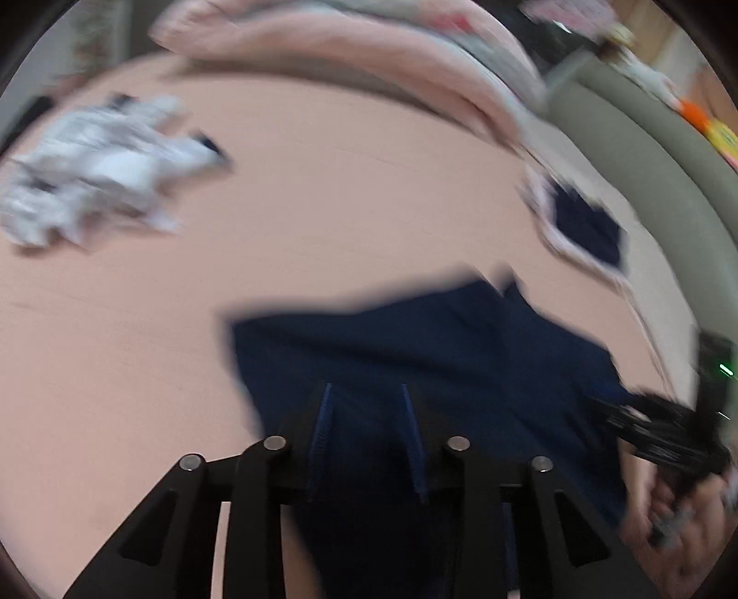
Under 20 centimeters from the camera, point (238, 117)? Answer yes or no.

No

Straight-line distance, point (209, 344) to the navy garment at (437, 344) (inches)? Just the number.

6.2

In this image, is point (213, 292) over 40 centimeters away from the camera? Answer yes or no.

No

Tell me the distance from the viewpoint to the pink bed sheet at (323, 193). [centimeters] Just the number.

26.8

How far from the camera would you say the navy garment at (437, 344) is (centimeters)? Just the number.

20.3

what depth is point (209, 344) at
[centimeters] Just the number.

15.9

